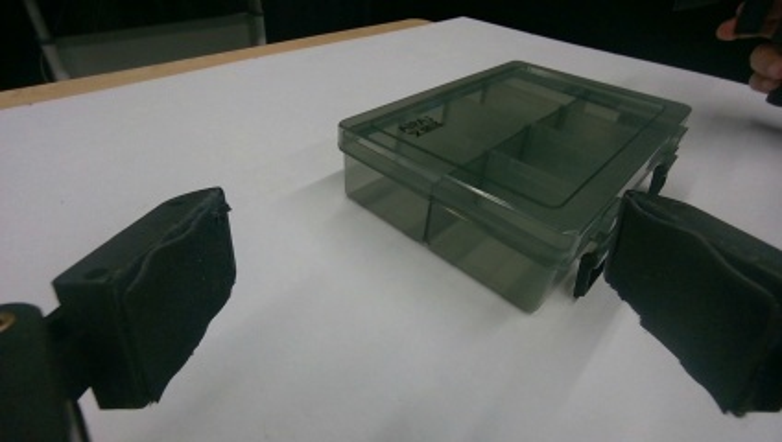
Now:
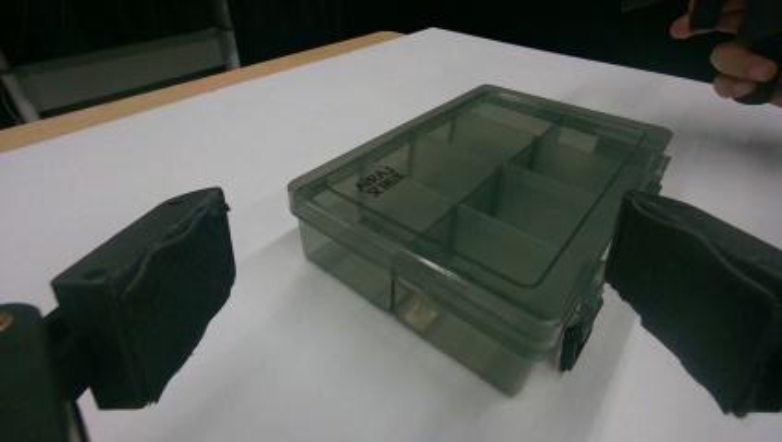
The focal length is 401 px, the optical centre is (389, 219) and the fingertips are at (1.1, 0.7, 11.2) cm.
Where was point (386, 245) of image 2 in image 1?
[428, 173]
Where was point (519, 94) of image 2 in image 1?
[546, 70]
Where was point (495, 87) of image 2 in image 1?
[524, 63]
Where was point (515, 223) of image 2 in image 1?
[541, 167]
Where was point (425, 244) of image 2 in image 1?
[462, 174]
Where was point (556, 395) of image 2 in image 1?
[569, 316]
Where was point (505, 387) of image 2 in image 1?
[525, 305]
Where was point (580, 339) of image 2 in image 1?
[594, 265]
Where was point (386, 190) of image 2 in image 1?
[426, 133]
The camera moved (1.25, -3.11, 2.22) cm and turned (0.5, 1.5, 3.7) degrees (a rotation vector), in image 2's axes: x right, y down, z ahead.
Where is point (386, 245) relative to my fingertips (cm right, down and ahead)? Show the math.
Match in image 1: (428, 173)
Lens distortion: small
With the camera's turn undone = (428, 173) rotated by (-0.5, -1.5, -3.7) degrees = (414, 175)
Disparity in y = 175 - 245 = -70 px
Pixels from centre = 175 - 219 = -44 px
Depth = (focal length * move down - pixels from centre * move ahead) / disparity = (401 * (-3.11) - (-44) * 2.22) / (-70) = (-1247.11 - (-97.68)) / (-70) = -1149.43 / (-70) = 16.4 cm
Right of the camera = (x - centre x) * depth / focal length = (386 - 389) * 16.4 / 401 = -0.1 cm
Down from the camera = (y - centre y) * depth / focal length = (245 - 219) * 16.4 / 401 = 1.1 cm
Offset = (right, down, depth) - fingertips = (-0.1, 1.1, 16.4) - (1.1, 0.7, 11.2) = (-1.2, 0.4, 5.2) cm
Is that point where the fingertips would close? no
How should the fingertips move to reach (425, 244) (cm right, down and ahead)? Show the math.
Match in image 1: (462, 174)
Lens distortion: small
With the camera's turn undone = (462, 174) rotated by (-0.5, -1.5, -3.7) degrees = (448, 173)
Disparity in y = 173 - 244 = -71 px
Pixels from centre = 173 - 219 = -46 px
Depth = (focal length * move down - pixels from centre * move ahead) / disparity = (401 * (-3.11) - (-46) * 2.22) / (-71) = (-1247.11 - (-102.12)) / (-71) = -1144.99 / (-71) = 16.1 cm
Right of the camera = (x - centre x) * depth / focal length = (425 - 389) * 16.1 / 401 = 1.4 cm
Down from the camera = (y - centre y) * depth / focal length = (244 - 219) * 16.1 / 401 = 1.0 cm
Offset = (right, down, depth) - fingertips = (1.4, 1.0, 16.1) - (1.1, 0.7, 11.2) = (0.3, 0.3, 4.9) cm
Is that point where the fingertips would close? no
